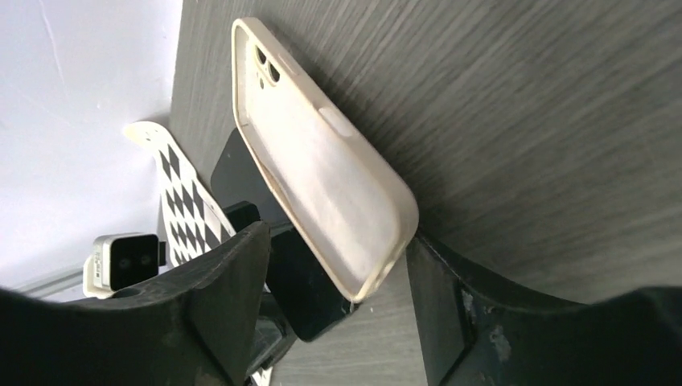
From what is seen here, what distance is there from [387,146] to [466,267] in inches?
2.83

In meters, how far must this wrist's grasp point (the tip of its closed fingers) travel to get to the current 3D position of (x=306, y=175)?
0.040

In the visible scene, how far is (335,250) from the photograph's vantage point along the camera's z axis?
170 mm

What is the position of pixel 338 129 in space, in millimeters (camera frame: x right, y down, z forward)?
(-2, -26, 141)

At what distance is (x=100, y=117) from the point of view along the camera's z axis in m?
0.379

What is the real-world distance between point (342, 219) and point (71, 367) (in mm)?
116

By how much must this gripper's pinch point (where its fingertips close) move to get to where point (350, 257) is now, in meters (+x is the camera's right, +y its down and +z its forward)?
(0.006, 0.012, 0.011)

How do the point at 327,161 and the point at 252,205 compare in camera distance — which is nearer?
the point at 327,161

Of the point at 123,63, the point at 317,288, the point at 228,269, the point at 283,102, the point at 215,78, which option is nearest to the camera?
the point at 228,269

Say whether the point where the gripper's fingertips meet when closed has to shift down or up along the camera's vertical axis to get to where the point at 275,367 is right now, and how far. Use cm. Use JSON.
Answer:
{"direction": "down", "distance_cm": 17.1}

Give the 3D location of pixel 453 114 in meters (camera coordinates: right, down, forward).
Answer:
(0.040, -0.028, 0.124)

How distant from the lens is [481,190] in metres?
0.125

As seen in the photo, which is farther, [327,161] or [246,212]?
[246,212]

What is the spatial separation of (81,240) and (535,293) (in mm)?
770

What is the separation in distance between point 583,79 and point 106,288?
0.323 meters

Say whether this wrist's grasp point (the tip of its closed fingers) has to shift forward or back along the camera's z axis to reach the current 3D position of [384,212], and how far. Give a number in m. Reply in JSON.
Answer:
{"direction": "back", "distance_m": 0.022}

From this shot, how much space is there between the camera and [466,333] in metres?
0.079

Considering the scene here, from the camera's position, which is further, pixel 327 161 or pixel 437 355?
pixel 327 161

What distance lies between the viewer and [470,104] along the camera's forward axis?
0.118 metres

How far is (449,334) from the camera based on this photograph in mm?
91

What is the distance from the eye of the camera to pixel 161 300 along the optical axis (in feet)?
0.225

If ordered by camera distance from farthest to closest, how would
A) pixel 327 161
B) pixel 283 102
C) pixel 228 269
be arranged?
pixel 283 102 > pixel 327 161 > pixel 228 269

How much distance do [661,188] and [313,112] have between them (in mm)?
116

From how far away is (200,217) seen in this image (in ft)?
1.359

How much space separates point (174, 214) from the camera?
0.528 meters

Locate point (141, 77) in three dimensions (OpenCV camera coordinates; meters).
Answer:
(-0.209, -0.121, 0.358)

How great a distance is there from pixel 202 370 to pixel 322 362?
8.54 inches
